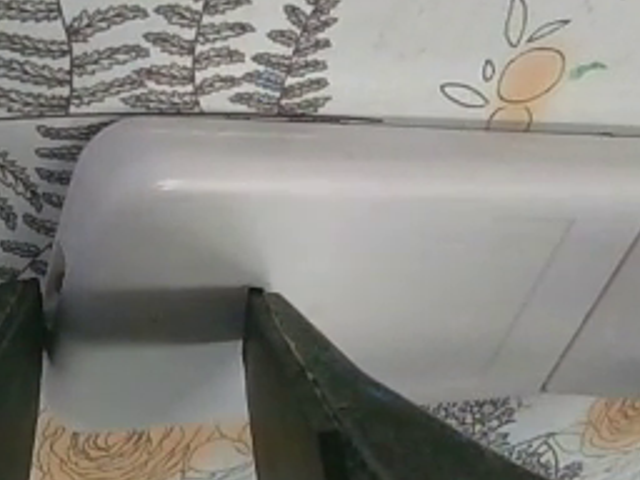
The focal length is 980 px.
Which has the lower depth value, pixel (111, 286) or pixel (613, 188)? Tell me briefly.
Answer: Pixel (111, 286), it seems.
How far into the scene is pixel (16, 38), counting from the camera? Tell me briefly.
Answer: Somewhere near 0.122 metres.
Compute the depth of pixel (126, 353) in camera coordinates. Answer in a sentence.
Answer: The camera is 0.148 metres from pixel (126, 353).
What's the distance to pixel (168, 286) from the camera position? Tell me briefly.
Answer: Estimated at 0.142 metres.
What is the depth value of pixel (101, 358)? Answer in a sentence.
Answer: The depth is 0.147 metres.
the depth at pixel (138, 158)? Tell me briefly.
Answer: Looks like 0.131 metres.
